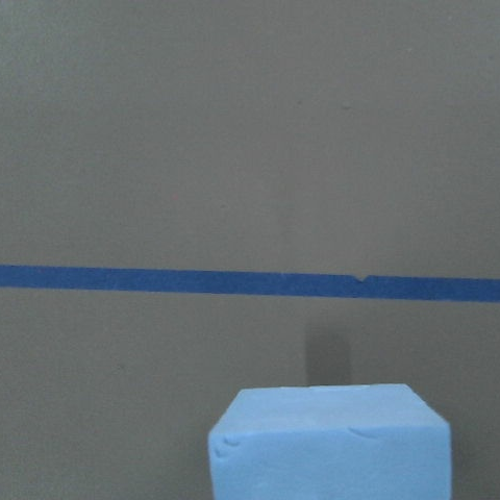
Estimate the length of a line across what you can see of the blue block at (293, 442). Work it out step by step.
Real size ≈ 6.7 cm
Edge pixels: (208, 442), (449, 442)
Size in the image = 449 - 208 = 241 px
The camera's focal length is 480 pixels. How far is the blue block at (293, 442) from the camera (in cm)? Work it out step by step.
Depth = focal length · real size / size in the image = 480 · 6.7 / 241 = 13.3 cm
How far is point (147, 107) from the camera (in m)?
0.225
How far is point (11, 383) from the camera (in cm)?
21.5
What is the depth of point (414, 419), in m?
0.139
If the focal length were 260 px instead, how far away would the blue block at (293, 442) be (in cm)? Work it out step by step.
Depth = focal length · real size / size in the image = 260 · 6.7 / 241 = 7.2 cm
